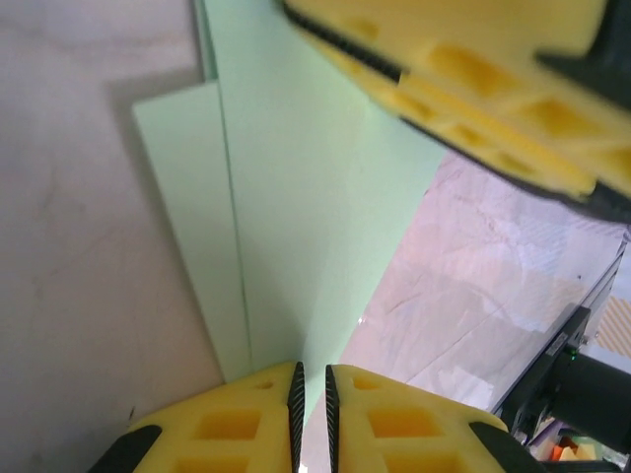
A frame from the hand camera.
<question>Robot: what's my move to the paper at (180, 127) in my own frame, on all axes? No need to be exact.</question>
<answer>Left 2 centimetres, up 6 centimetres and back 1 centimetre</answer>
